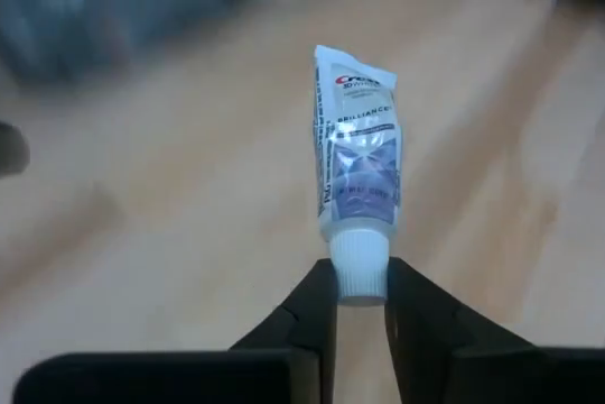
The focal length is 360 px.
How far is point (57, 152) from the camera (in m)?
0.19
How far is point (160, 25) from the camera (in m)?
0.25
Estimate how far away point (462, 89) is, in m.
0.27
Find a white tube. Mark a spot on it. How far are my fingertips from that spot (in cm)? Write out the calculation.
Where the fingertips would meet: at (362, 269), depth ≈ 11.0 cm
White tube: at (356, 128), depth ≈ 10.9 cm
Ahead = object depth - fingertip depth = 10.9 - 11.0 = -0.1 cm
Right of the fingertips ≈ -0.2 cm
Down from the fingertips ≈ -4.2 cm
Total distance = sqrt(ahead^2 + right^2 + down^2) = sqrt((-0.1)^2 + (-0.2)^2 + (-4.2)^2) = 4.2 cm
